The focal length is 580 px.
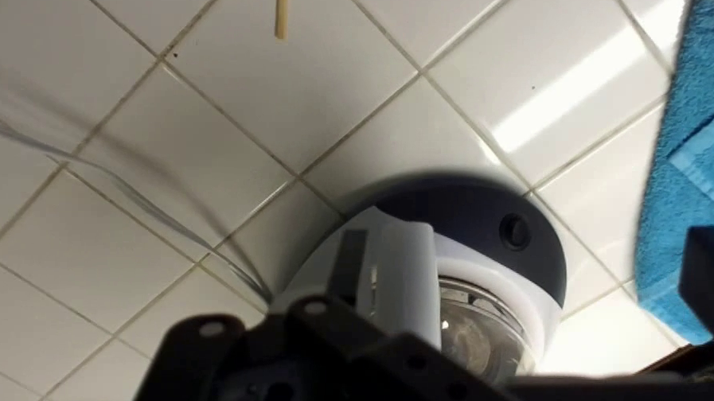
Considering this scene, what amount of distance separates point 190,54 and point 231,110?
1.61 inches

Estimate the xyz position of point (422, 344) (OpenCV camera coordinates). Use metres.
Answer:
(0.011, 0.024, 0.097)

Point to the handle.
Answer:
[407, 276]

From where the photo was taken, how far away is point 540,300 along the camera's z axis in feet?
1.22

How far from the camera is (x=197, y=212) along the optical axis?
0.43 meters

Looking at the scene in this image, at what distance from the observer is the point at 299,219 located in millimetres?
421

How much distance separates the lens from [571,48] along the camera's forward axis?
33.1 cm

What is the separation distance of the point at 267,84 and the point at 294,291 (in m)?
0.13

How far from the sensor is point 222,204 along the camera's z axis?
0.42 meters

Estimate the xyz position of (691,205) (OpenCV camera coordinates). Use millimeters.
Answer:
(222, 4, 368)

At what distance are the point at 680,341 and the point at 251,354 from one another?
1.445 feet

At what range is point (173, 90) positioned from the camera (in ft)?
1.24

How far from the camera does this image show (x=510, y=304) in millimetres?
371

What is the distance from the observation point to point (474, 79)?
1.145ft

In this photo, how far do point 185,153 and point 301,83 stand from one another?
0.317ft

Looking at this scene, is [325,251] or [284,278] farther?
[284,278]

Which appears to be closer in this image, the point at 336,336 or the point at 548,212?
the point at 336,336

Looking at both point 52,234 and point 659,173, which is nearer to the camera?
point 659,173
